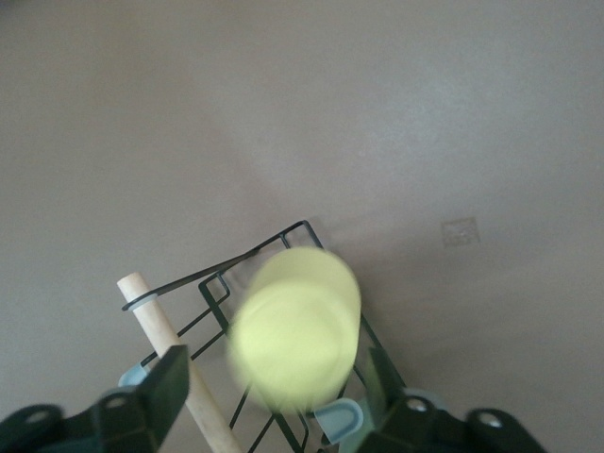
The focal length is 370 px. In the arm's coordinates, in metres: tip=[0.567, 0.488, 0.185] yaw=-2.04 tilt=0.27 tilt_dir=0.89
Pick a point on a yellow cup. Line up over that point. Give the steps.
Yellow cup: at (294, 327)
Where the gripper would land: (292, 344)
Gap right in the picture ≈ 0.001 m
Gap up in the picture ≈ 0.007 m
Picture right, in the arm's axes = (cos(yaw), sin(yaw)) = (cos(-2.04), sin(-2.04)) = (-0.452, -0.892)
Picture up, in the arm's axes = (-sin(yaw), cos(yaw)) = (0.892, -0.452)
Move = gap right · picture right + gap up · picture up = 0.001 · (-0.452, -0.892) + 0.007 · (0.892, -0.452) = (0.006, -0.004) m
Goal = tip + move = (0.567, 0.488) + (0.006, -0.004) = (0.573, 0.484) m
Distance to move = √(0.006² + (-0.004)²) = 0.007 m
Lined up already (within 0.02 m)? 0.007 < 0.02, so yes
